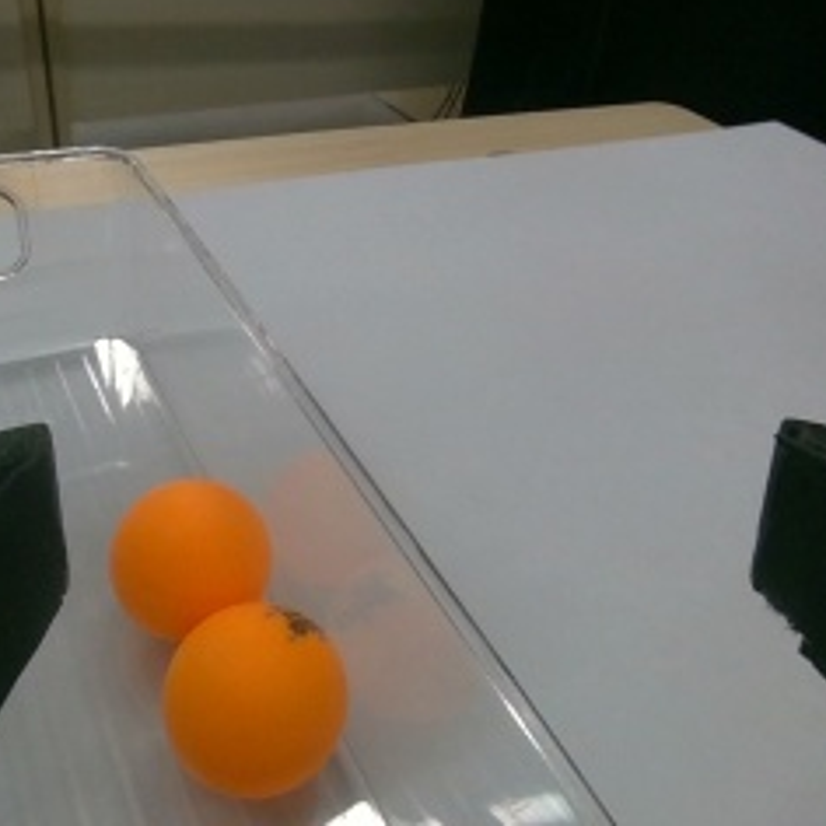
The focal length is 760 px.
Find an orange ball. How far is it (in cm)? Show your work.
Location: (190, 547)
Opposite edges: (117, 589), (257, 516)
Apparent size = √((257 - 117)² + (589 - 516)²) = 158 px
Physical size ≈ 3.8 cm
Distance = focal length · physical size / apparent size = 760 · 3.8 / 158 = 18.3 cm
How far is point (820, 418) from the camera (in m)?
0.318
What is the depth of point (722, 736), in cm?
20.5
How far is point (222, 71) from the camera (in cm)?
151.8
